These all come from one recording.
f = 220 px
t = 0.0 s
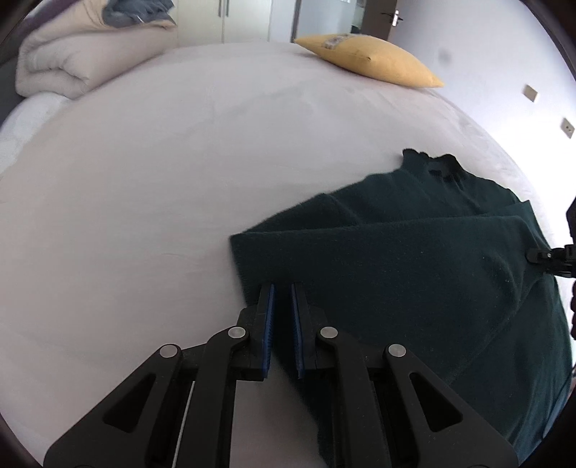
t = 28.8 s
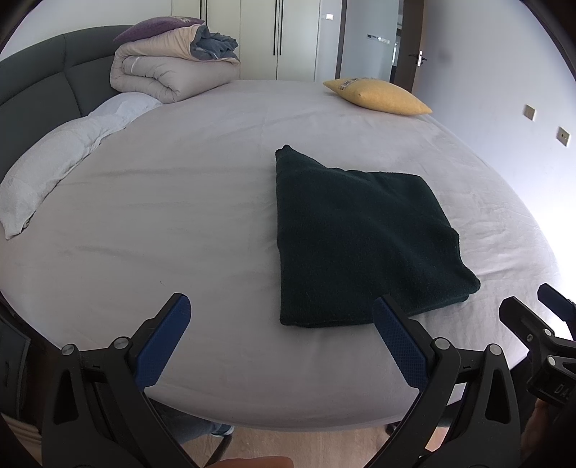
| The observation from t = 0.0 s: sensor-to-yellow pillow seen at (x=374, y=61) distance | 16.1 inches. |
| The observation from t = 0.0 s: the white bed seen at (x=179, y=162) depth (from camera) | 7.0 inches. |
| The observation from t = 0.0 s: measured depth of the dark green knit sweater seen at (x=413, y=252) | 5.4 inches. |
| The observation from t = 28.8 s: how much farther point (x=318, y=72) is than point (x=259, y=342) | 70.9 inches. |
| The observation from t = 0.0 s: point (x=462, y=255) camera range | 5.6 inches. |
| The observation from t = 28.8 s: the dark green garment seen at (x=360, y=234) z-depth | 9.1 inches. |
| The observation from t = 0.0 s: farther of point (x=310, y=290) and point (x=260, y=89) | Point (x=260, y=89). |
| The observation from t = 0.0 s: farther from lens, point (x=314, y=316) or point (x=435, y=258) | Point (x=435, y=258). |
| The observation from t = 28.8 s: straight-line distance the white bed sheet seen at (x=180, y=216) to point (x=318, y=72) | 99.0 inches. |
